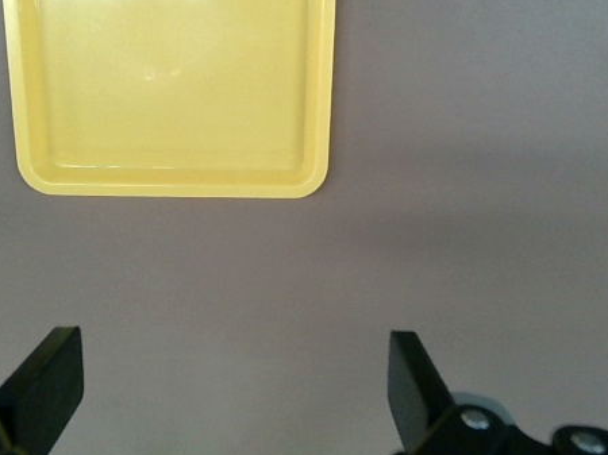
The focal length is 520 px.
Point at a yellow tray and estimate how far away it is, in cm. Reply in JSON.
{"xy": [172, 68], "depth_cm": 56.8}
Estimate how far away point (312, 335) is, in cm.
64.1
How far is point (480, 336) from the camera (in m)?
0.65
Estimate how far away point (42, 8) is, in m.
0.55
